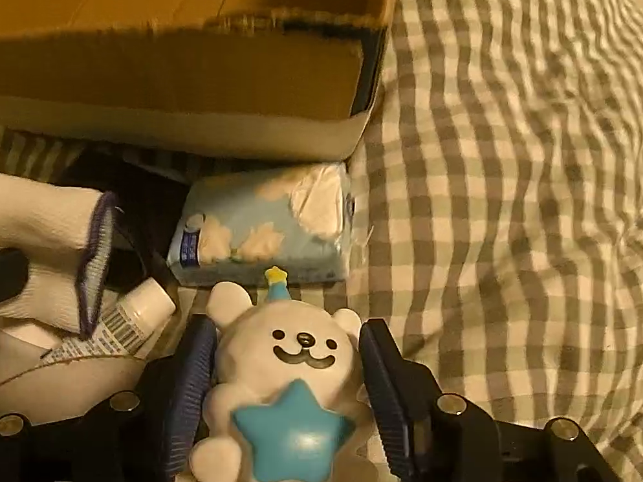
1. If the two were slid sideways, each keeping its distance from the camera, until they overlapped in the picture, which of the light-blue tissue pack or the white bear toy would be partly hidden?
the light-blue tissue pack
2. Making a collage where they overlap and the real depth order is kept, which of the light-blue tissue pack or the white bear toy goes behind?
the light-blue tissue pack
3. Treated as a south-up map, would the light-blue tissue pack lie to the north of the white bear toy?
no
